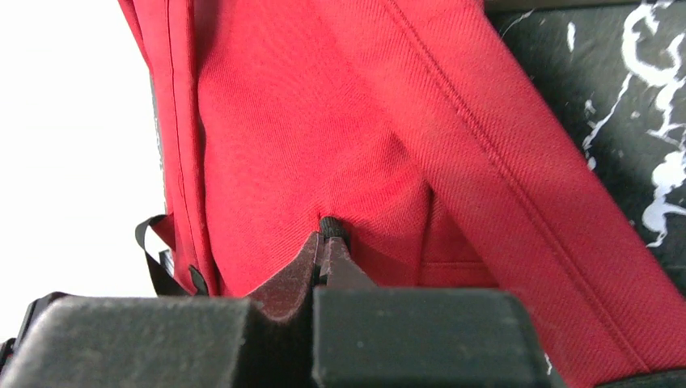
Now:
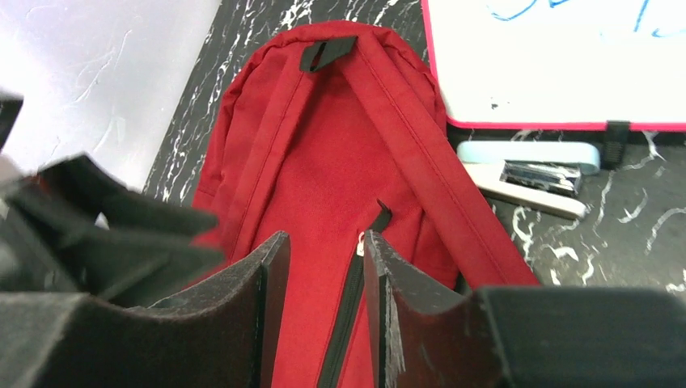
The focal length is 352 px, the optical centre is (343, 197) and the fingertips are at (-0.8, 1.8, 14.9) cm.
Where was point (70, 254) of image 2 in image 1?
out of view
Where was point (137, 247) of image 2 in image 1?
out of view
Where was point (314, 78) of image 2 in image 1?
out of view
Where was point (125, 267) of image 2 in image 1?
out of view
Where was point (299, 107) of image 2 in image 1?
out of view
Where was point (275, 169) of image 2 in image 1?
[189, 100]
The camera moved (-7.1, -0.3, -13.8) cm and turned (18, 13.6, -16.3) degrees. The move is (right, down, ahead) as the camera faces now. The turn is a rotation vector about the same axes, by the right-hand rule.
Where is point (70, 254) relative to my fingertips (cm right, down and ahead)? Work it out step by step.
Same point in image 1: out of view, so can't triangulate
Depth by eye ≈ 19.7 cm
Right of the camera ≈ -15.5 cm
Down from the camera ≈ 3.2 cm
Offset = (right, down, depth) - fingertips = (-15.5, 3.2, 19.7) - (-0.8, 1.8, 14.9) = (-14.7, 1.4, 4.8) cm
Would the fingertips close on that exact spot? no
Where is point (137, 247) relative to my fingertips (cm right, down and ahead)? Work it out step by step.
Same point in image 1: out of view, so can't triangulate
Depth by eye ≈ 21.3 cm
Right of the camera ≈ -12.6 cm
Down from the camera ≈ 3.1 cm
Offset = (right, down, depth) - fingertips = (-12.6, 3.1, 21.3) - (-0.8, 1.8, 14.9) = (-11.8, 1.3, 6.4) cm
Would the fingertips close on that exact spot? no
